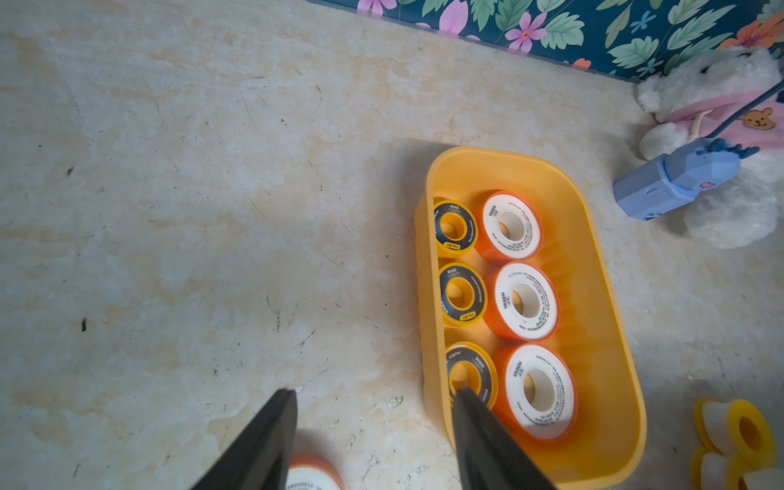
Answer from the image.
| shift to point the fingers at the white sealing tape roll at pixel (543, 409) | right 5.4 inches / down 5.1 inches |
| the orange-rimmed roll at pixel (507, 220) offset from fingertips along pointing direction | 7.8 inches |
| the black-and-yellow roll at pixel (455, 223) horizontal offset from tool tip | right 3.0 inches |
| gripper tip distance to the yellow sealing-tape roll at pixel (469, 363) | 6.5 inches |
| sideways offset of the orange-rimmed roll at pixel (507, 220) from fingertips | right 5.1 inches |
